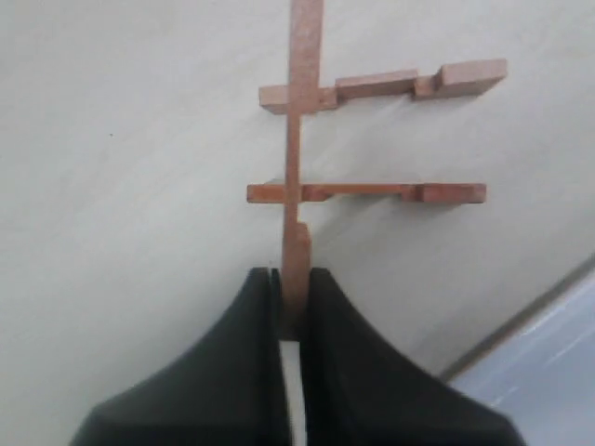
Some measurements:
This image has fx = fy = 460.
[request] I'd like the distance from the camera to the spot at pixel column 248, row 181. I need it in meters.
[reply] Estimated at 0.173 meters.
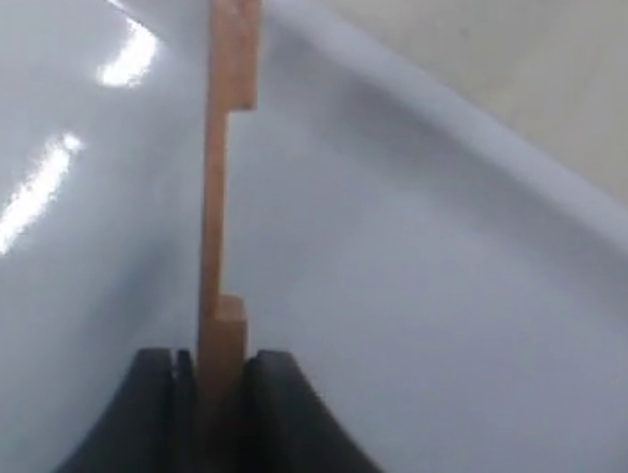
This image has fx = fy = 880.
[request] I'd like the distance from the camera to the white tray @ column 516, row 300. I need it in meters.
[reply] Estimated at 0.174 meters.
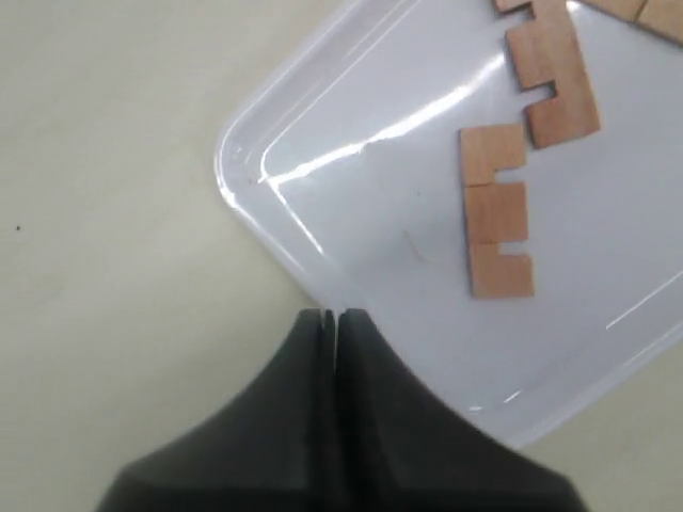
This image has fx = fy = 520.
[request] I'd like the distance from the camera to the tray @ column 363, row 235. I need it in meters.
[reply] Estimated at 0.233 meters.
